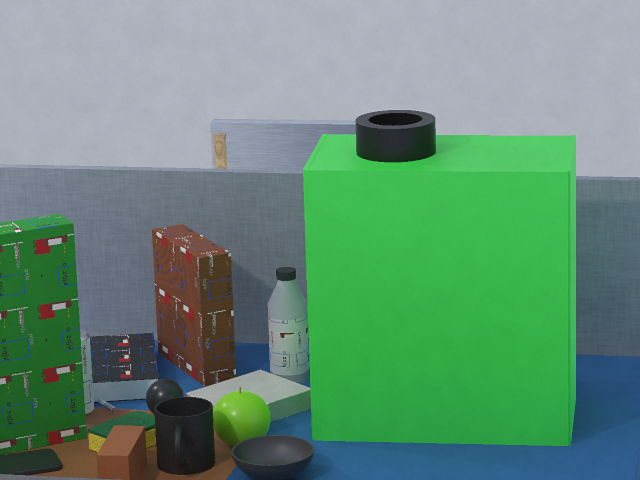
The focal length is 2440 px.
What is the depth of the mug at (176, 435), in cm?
338.2
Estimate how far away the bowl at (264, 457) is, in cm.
332.4
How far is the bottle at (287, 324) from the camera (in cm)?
374.7
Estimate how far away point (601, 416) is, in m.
3.53
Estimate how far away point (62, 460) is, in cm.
343.0
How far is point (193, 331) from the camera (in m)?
3.71
